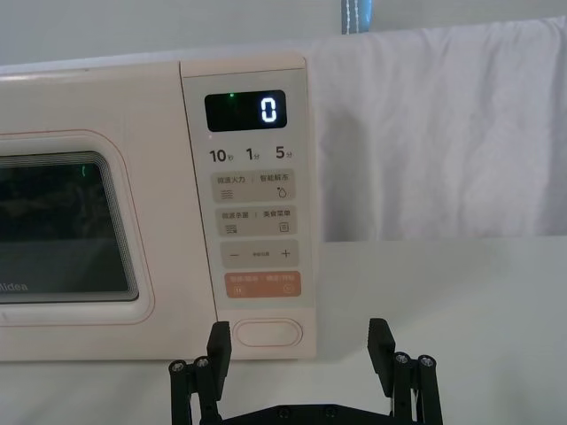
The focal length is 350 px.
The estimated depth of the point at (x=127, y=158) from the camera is 0.24 meters.
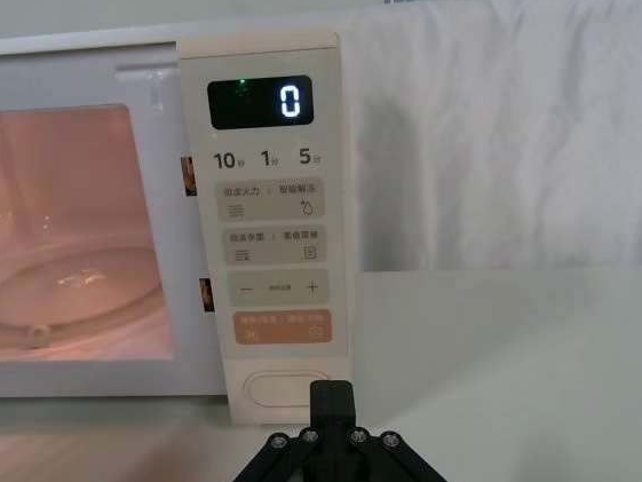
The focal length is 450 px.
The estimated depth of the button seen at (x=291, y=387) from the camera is 0.29 meters.
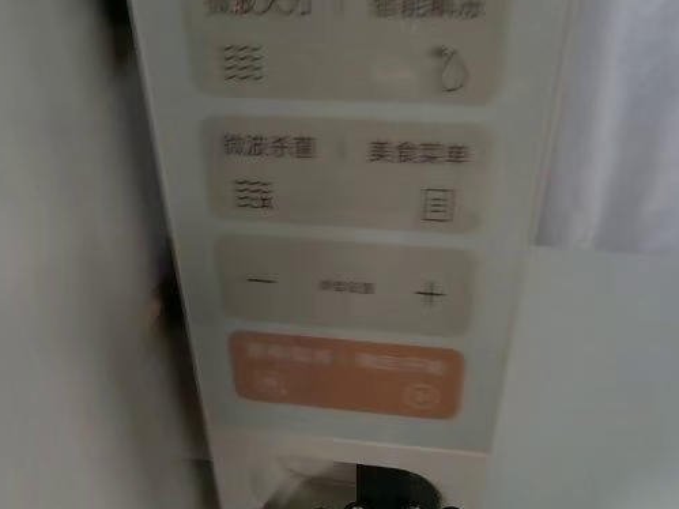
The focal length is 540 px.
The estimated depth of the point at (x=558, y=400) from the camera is 0.25 meters.
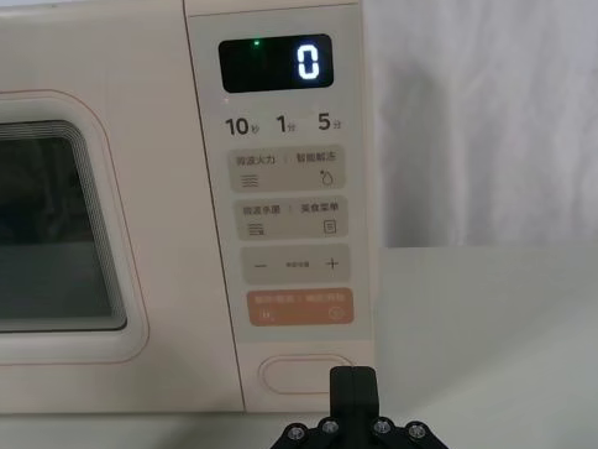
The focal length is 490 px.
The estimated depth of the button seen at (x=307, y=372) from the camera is 0.29 meters.
